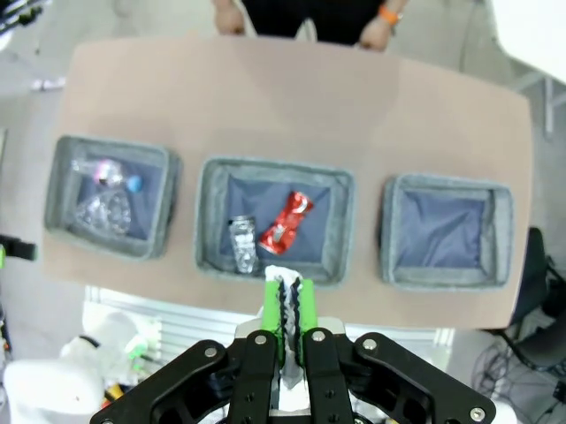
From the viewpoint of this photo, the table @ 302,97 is 644 millimetres away.
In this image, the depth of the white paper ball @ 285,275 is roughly 146 millimetres.
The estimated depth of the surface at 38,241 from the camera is 1562 millimetres.
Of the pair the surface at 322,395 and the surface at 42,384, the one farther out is the surface at 42,384.
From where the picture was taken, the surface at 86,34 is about 1511 millimetres away.
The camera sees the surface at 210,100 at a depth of 646 millimetres.
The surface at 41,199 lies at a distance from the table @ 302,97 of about 1731 millimetres.
